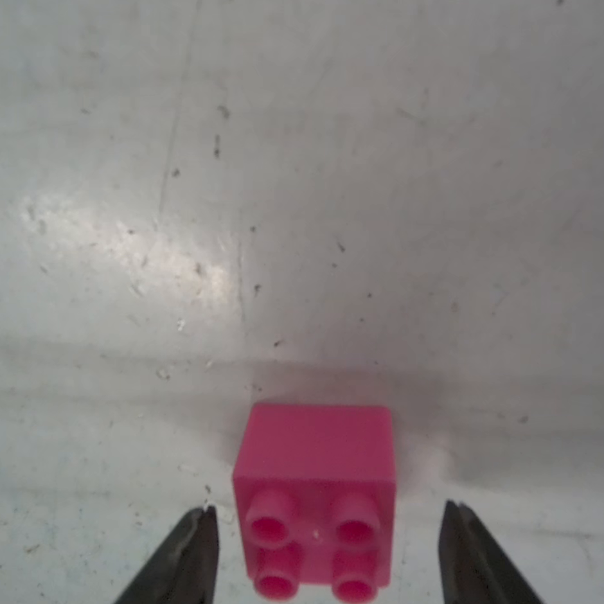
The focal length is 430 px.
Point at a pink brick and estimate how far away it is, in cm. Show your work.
Pixel: (315, 504)
Edges: (236, 501), (394, 506)
Size in pixels = √((394 - 236)² + (506 - 501)²) = 158 px
Physical size ≈ 3.0 cm
Distance = focal length × physical size / size in pixels = 430 × 3.0 / 158 = 8.2 cm
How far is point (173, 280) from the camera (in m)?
0.088
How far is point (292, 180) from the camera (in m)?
0.078
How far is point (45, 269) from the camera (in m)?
0.089
